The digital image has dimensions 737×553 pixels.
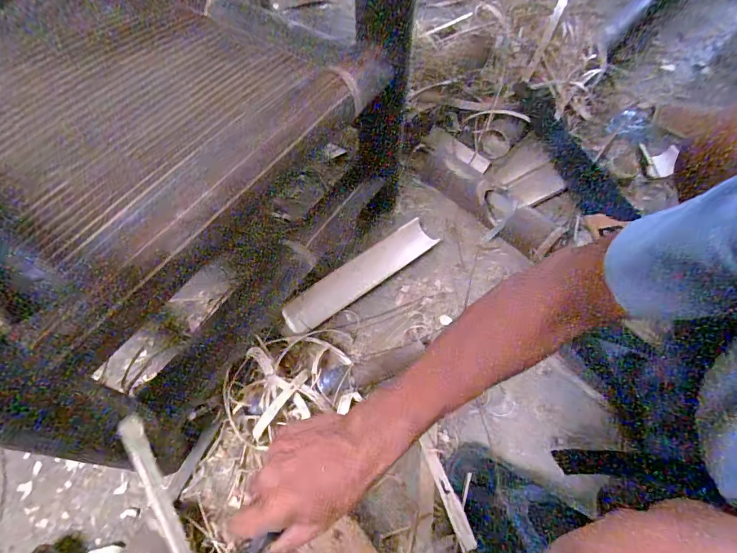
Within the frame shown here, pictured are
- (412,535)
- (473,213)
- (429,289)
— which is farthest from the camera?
(473,213)

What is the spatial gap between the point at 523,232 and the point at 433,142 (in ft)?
0.88

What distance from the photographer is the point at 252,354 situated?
1.984 ft

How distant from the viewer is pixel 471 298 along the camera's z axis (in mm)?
732

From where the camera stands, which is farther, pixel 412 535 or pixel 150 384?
pixel 150 384

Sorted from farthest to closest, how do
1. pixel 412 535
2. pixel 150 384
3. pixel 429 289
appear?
pixel 429 289, pixel 150 384, pixel 412 535

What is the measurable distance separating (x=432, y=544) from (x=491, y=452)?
147mm

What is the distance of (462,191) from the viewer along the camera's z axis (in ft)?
2.69

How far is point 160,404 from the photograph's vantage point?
0.58 meters

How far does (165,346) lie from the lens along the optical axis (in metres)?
0.63

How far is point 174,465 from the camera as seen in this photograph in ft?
1.85

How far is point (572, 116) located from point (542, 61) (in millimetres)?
136

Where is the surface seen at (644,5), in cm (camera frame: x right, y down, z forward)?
(72.7, -71.5, 107.9)

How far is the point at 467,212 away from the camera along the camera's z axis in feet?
2.66

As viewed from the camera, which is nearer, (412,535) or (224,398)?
(412,535)

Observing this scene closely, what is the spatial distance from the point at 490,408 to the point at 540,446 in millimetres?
82

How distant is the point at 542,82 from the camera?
82.6cm

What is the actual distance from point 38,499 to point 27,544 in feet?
0.17

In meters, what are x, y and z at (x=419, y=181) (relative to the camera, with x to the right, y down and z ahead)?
(0.107, -0.201, 0.863)

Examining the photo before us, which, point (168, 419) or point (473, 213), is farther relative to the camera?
point (473, 213)

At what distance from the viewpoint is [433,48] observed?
0.89m

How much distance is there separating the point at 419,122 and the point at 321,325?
0.48 meters

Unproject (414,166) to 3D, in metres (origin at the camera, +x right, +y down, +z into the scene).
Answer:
(0.097, -0.235, 0.864)
